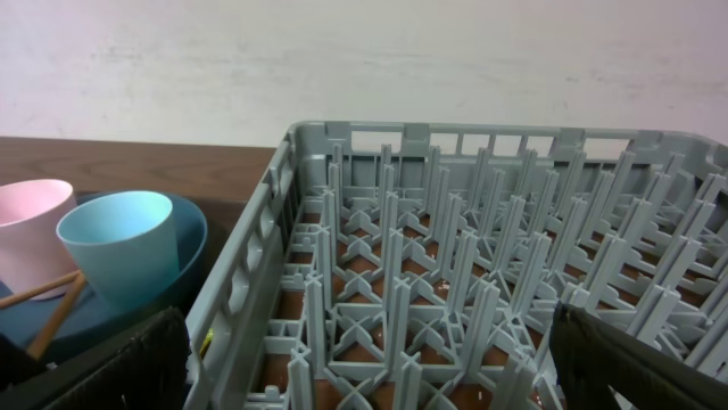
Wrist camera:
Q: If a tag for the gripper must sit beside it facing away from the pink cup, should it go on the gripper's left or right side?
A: Right
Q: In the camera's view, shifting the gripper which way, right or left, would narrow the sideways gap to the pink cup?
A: Left
